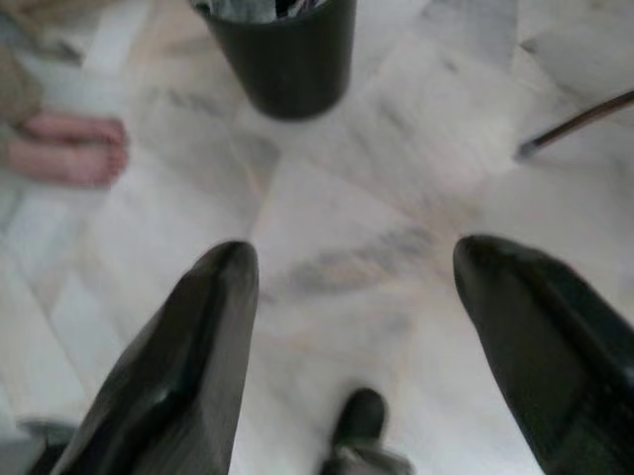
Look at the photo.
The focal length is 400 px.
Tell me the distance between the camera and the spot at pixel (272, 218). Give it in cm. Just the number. 74.4
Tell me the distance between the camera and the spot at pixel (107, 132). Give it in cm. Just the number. 82.6
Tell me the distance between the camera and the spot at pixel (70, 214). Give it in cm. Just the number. 83.6
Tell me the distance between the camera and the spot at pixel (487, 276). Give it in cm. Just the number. 8.4
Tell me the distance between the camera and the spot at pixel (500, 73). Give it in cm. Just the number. 79.1
